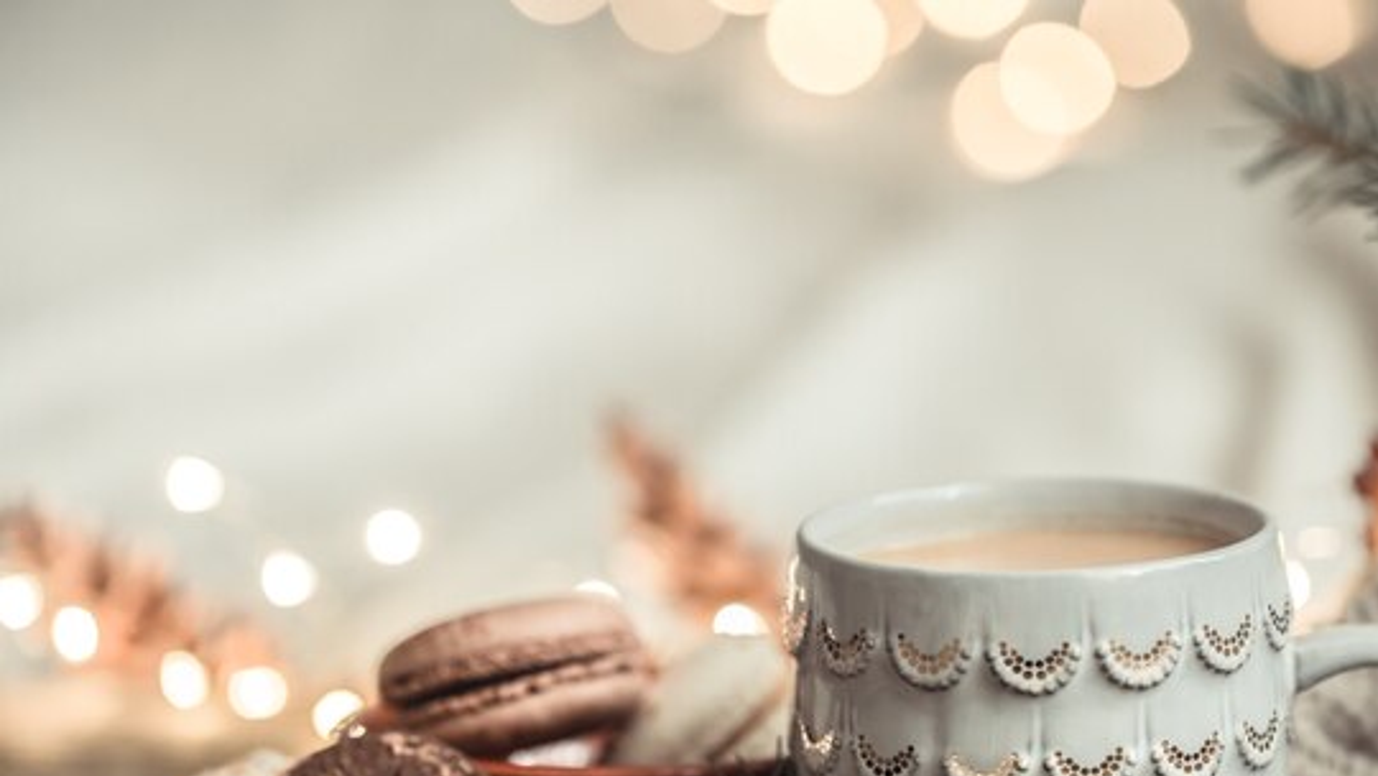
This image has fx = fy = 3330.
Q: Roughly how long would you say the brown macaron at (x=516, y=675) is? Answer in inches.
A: Maybe 2.0 in.
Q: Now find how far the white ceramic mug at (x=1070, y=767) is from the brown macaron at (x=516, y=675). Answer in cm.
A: Just about 12.1 cm.
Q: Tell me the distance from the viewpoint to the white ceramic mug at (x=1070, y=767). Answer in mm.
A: Its depth is about 567 mm.
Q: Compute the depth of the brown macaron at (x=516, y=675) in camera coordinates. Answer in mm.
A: Depth: 634 mm.
